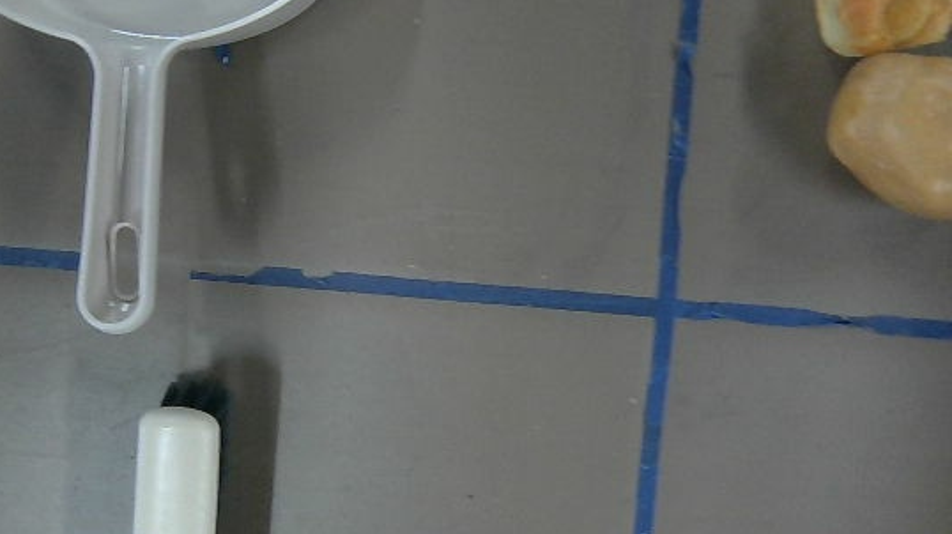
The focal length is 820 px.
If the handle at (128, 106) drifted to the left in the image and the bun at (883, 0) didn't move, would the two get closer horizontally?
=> no
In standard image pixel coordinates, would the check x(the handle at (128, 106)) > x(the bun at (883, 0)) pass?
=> no
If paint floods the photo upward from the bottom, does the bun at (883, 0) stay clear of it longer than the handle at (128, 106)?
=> yes
